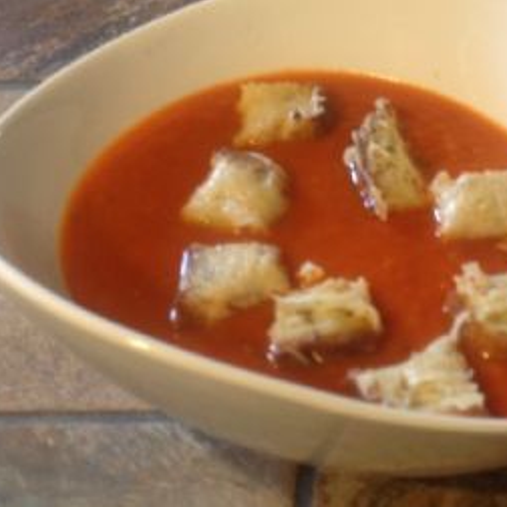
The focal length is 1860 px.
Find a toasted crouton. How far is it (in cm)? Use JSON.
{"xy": [425, 381], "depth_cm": 49.6}
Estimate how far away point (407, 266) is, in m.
0.538
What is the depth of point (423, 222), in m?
0.551
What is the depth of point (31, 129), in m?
0.534
